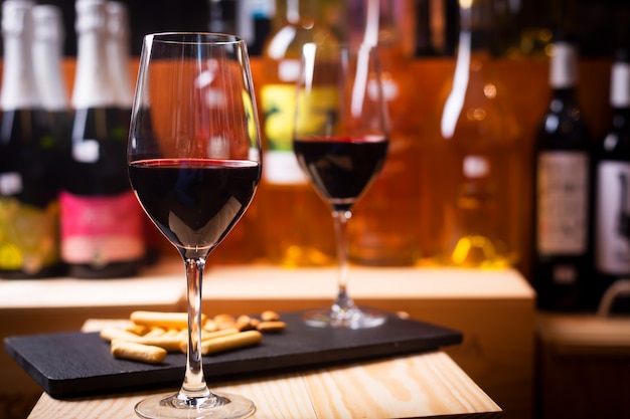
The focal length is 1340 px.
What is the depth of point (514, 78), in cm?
153.7
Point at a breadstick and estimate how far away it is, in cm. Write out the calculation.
Position in the image: (163, 319)
Edge pixels: (130, 318), (204, 321)
Apparent size = √((204 - 130)² + (321 - 318)²) = 74 px
True size ≈ 5.5 cm
Distance = focal length × true size / apparent size = 1340 × 5.5 / 74 = 99.6 cm
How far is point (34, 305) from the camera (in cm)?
122.8
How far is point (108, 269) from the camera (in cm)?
137.4
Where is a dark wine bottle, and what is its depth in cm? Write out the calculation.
Position in the image: (562, 191)
Edge pixels: (560, 309), (564, 40)
Apparent size = √((564 - 560)² + (309 - 40)²) = 269 px
True size ≈ 29.2 cm
Distance = focal length × true size / apparent size = 1340 × 29.2 / 269 = 145.5 cm
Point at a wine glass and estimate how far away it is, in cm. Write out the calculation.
Position in the image: (341, 150)
Edge pixels: (339, 45), (345, 327)
Apparent size = √((345 - 339)² + (327 - 45)²) = 282 px
True size ≈ 22.7 cm
Distance = focal length × true size / apparent size = 1340 × 22.7 / 282 = 107.9 cm
